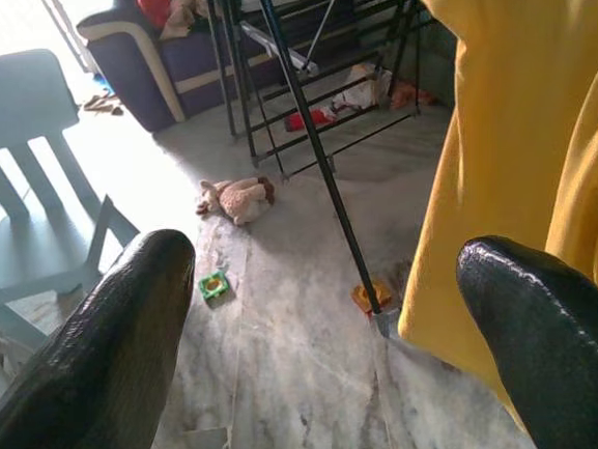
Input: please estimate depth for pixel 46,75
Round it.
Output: Approximately 35in.
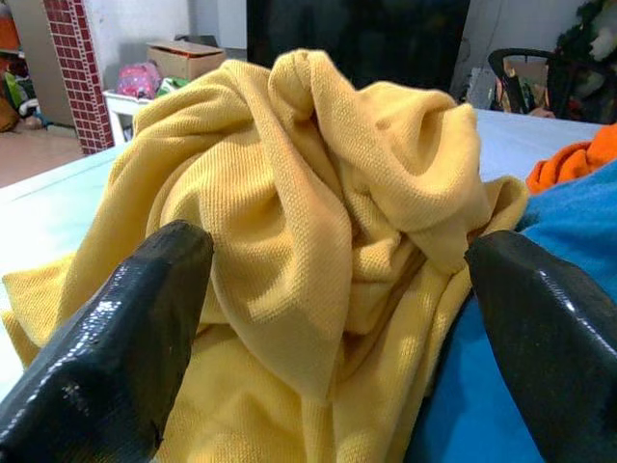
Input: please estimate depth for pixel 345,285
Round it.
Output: Approximately 4in.
